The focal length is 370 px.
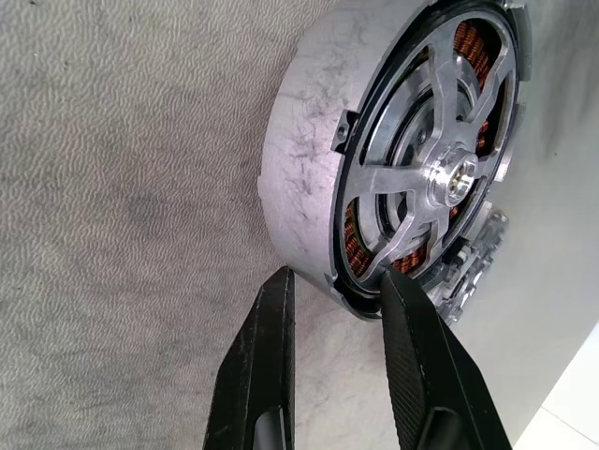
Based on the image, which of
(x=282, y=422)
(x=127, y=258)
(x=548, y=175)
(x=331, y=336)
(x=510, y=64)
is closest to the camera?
(x=282, y=422)

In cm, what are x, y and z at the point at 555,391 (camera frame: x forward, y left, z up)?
(60.7, -43.4, -28.0)

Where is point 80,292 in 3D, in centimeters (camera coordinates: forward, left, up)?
(8.5, 5.0, -1.6)

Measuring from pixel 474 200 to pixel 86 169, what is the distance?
0.137 metres

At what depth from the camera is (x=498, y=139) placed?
0.455 ft

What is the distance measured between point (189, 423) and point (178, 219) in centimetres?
7.3

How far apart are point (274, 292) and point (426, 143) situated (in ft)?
0.188

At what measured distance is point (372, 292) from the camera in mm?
110

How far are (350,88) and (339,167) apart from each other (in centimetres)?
1.5

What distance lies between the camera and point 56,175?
0.241ft

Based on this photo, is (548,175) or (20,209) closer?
(20,209)

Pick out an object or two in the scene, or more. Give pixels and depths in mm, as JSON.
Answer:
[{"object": "motor housing", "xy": [299, 179], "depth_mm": 76}, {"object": "spoked rotor", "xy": [441, 179], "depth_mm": 103}]

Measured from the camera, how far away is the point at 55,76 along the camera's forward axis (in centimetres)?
6.8

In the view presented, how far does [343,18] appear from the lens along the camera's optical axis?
0.077m

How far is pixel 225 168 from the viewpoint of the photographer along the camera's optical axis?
3.82 inches

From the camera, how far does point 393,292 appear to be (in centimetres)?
8.8

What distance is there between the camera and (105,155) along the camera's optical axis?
3.06 inches

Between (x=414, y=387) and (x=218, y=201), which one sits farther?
(x=218, y=201)
